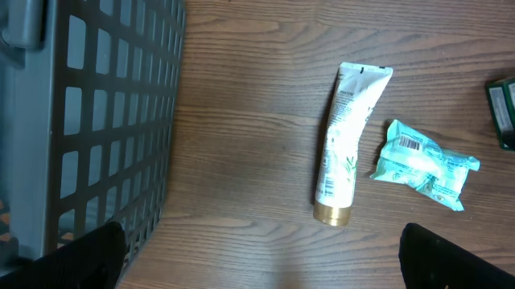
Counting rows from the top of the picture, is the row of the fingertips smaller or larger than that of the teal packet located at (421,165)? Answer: larger
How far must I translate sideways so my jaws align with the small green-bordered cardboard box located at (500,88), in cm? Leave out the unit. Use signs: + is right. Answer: +30.1
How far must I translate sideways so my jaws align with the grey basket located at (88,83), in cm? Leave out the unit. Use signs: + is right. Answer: -9.8
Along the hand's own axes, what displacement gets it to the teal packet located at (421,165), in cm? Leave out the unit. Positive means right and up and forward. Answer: [+20.2, -9.2, +20.8]
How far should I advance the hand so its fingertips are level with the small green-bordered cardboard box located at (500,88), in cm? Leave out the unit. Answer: 25.1
